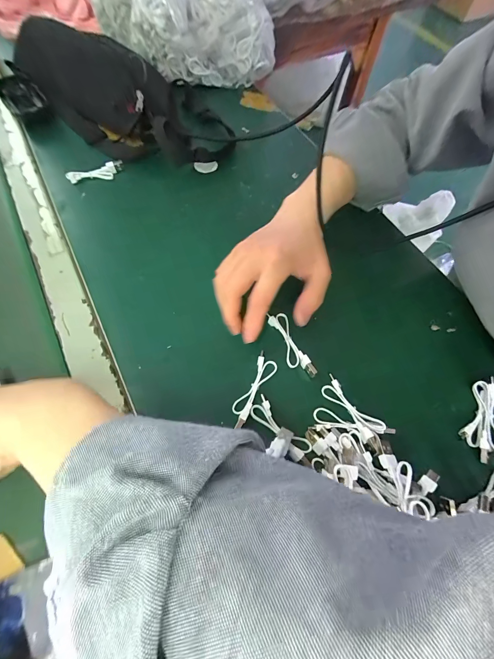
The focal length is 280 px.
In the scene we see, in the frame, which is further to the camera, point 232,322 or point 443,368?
point 443,368

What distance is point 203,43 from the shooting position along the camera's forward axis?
455mm

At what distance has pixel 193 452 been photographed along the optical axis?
123mm

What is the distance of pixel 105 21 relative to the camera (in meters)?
0.45

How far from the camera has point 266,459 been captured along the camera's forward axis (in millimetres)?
152

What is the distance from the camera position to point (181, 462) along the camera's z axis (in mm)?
116

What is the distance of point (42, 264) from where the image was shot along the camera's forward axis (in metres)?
0.33

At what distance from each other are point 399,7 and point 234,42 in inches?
28.14

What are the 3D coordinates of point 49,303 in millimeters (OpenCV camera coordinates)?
(-217, -28, 313)

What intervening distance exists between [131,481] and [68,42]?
23.76 inches

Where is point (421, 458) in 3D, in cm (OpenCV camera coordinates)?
(17.0, 12.6, 27.7)

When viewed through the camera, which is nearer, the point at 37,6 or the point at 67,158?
the point at 67,158

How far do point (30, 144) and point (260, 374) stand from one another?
0.47 metres

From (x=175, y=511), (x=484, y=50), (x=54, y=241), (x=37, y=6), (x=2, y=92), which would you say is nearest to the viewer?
(x=175, y=511)

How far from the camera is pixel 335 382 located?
0.28 meters

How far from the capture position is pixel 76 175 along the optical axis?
38.3cm

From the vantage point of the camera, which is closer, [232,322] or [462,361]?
[232,322]

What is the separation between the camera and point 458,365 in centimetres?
30.6

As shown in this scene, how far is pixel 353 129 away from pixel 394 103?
0.169 ft

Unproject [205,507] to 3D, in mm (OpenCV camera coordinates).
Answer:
(-16, 68, 108)

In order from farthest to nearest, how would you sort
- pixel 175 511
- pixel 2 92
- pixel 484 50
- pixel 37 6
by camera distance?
pixel 37 6 > pixel 2 92 > pixel 484 50 > pixel 175 511

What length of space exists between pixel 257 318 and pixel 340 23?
100.8 centimetres

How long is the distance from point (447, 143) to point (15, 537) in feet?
1.78
